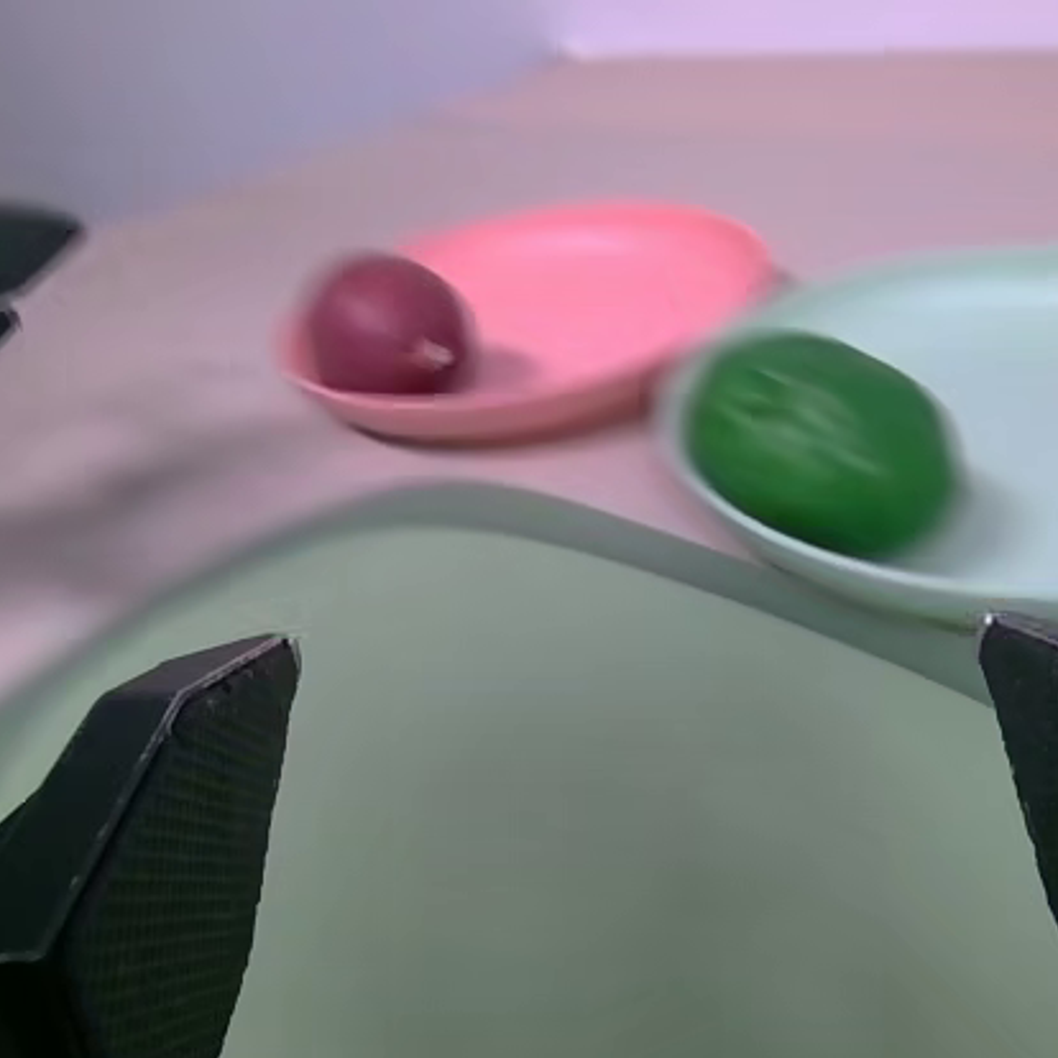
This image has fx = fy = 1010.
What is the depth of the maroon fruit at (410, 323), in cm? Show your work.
True size ≈ 5.8 cm
Opposite edges: (305, 323), (468, 323)
Apparent size = 468 − 305 = 163 px
Depth = focal length × true size / apparent size = 1010 × 5.8 / 163 = 35.9 cm
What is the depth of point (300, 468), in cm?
36.1
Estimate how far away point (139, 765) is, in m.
0.069
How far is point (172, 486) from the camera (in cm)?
37.0
